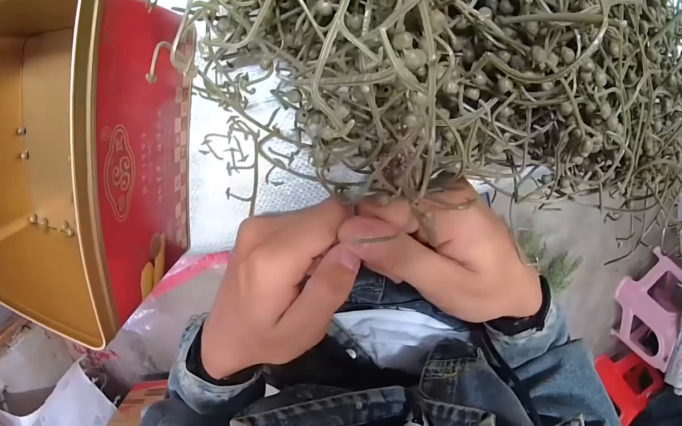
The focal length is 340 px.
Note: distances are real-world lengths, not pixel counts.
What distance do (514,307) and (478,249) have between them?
5.8 centimetres

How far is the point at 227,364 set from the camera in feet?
0.682

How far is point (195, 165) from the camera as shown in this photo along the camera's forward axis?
220 millimetres

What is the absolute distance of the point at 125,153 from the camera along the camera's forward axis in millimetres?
134

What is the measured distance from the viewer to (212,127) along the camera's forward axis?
211 millimetres

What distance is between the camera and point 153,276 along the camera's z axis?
182mm

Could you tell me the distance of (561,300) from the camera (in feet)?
3.548

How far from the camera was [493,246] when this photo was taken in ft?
0.531

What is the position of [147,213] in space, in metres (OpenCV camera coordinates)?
(-0.107, 0.002, 0.165)

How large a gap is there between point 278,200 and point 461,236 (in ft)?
0.424

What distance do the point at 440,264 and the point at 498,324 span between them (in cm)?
12.4

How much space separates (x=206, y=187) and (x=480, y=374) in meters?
0.279

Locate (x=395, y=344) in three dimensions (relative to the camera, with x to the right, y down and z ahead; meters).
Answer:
(0.066, 0.152, 0.366)

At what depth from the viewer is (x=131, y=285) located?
15.5 cm

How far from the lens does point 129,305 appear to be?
0.154 m

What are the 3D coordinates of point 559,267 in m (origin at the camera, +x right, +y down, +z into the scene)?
(0.858, 0.228, 1.094)
